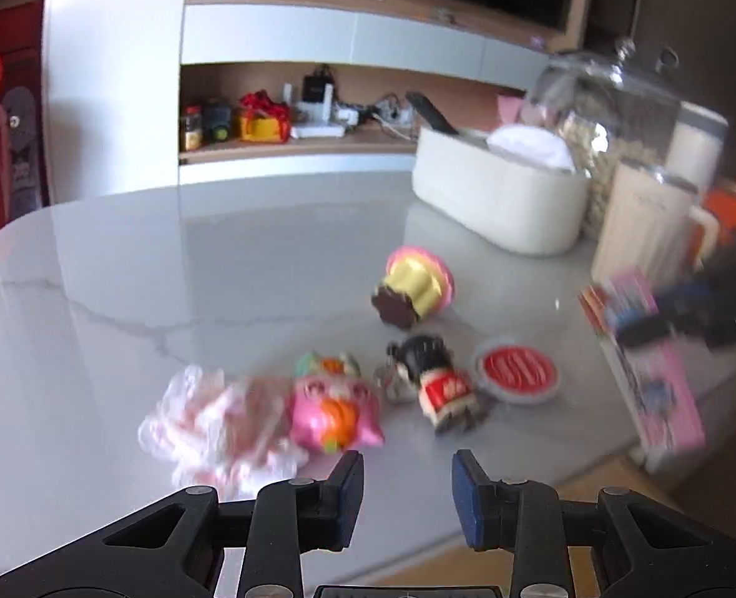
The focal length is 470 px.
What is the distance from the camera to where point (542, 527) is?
0.08 meters

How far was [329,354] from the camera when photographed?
0.28 m

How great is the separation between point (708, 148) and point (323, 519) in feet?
1.64

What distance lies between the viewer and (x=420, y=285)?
33.2 cm

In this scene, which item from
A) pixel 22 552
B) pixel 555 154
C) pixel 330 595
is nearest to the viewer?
pixel 330 595

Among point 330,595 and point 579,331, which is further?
point 579,331

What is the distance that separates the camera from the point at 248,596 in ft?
0.20

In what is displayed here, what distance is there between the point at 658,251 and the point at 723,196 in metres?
0.18

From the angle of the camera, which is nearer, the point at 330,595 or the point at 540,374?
the point at 330,595

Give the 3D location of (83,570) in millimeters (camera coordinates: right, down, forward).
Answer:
(-49, 42, 59)

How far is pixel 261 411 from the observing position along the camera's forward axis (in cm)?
20.9

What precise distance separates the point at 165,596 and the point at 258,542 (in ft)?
0.07

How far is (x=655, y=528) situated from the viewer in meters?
0.07

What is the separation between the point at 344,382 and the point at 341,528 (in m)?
0.14

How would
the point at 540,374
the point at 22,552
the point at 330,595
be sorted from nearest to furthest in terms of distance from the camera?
1. the point at 330,595
2. the point at 22,552
3. the point at 540,374

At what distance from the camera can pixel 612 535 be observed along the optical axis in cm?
7.3

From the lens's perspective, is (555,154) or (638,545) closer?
(638,545)

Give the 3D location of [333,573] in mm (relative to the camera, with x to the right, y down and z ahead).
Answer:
(-15, 105, 161)

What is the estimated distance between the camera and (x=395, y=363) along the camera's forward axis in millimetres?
278

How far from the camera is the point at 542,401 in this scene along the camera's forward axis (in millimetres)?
260

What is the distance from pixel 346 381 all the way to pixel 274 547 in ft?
0.52

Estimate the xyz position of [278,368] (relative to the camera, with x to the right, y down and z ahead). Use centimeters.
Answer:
(-5.2, 3.9, 26.9)

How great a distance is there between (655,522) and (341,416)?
156 millimetres
